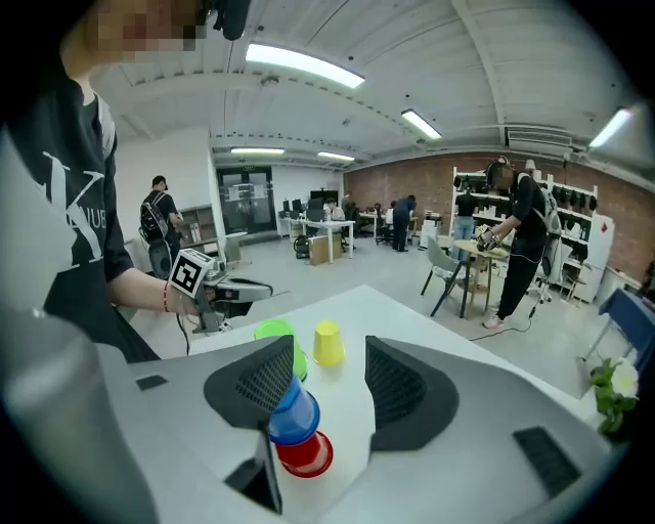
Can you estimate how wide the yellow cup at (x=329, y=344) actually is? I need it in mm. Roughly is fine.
55mm

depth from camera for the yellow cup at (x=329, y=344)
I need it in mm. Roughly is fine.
268mm or so.

